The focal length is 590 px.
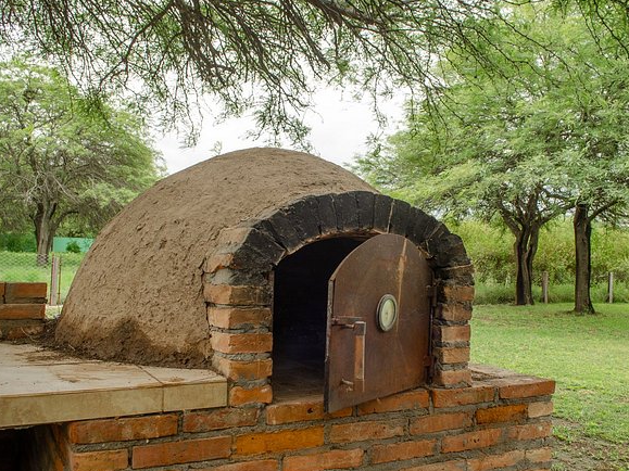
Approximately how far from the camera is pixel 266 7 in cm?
494

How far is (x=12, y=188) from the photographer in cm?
2053

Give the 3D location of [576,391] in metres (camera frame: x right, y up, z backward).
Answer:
(3.00, -1.79, -6.64)

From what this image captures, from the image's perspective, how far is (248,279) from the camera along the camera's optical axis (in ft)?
7.80

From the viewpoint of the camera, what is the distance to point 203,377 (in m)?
2.36

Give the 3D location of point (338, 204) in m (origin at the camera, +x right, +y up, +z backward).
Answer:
(0.10, 0.13, -2.53)

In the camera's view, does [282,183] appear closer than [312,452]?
No

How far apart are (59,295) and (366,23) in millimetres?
9017

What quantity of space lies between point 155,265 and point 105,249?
0.67 metres

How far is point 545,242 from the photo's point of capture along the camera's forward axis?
18972 millimetres

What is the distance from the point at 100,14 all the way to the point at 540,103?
8431 millimetres

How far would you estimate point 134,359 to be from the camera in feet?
8.80

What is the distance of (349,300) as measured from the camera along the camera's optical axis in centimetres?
235

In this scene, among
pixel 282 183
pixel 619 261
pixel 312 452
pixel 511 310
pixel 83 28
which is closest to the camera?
pixel 312 452

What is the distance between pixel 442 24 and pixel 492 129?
836 cm

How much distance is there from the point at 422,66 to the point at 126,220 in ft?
9.60

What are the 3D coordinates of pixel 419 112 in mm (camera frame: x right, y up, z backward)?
(1109, 1296, -6141)

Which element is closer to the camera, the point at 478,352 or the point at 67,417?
the point at 67,417

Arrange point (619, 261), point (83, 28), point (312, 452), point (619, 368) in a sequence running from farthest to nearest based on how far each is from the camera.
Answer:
1. point (619, 261)
2. point (619, 368)
3. point (83, 28)
4. point (312, 452)

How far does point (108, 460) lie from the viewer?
83.9 inches

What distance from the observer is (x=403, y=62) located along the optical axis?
196 inches

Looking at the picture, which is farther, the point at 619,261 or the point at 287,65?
the point at 619,261

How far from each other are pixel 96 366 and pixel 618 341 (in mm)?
10160
